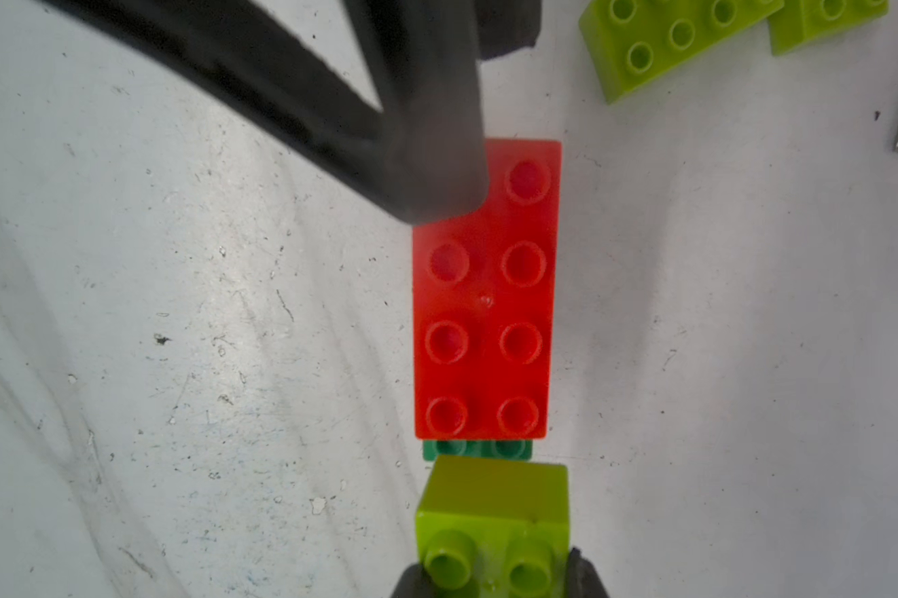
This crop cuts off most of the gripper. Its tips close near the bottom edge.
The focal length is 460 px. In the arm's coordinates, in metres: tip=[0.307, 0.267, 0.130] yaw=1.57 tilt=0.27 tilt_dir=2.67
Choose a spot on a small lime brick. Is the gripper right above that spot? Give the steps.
Small lime brick: pixel (494, 503)
Where the gripper would land: (499, 589)
Error right in the picture ~ -0.001 m
Error up in the picture ~ 0.017 m
Picture right, in the arm's axes = (cos(yaw), sin(yaw)) = (cos(1.57), sin(1.57)) = (0.001, 1.000)
Picture up, in the arm's axes = (-sin(yaw), cos(yaw)) = (-1.000, 0.001)
Move = error right * picture right + error up * picture up = -0.001 * (0.001, 1.000) + 0.017 * (-1.000, 0.001) = (-0.017, -0.001) m
New position = tip + move = (0.307, 0.267) + (-0.017, -0.001) = (0.290, 0.266) m
Distance to move = sqrt((-0.017)**2 + (-0.001)**2) = 0.017 m
Lined up (within 0.02 m)? 0.017 < 0.02, so yes
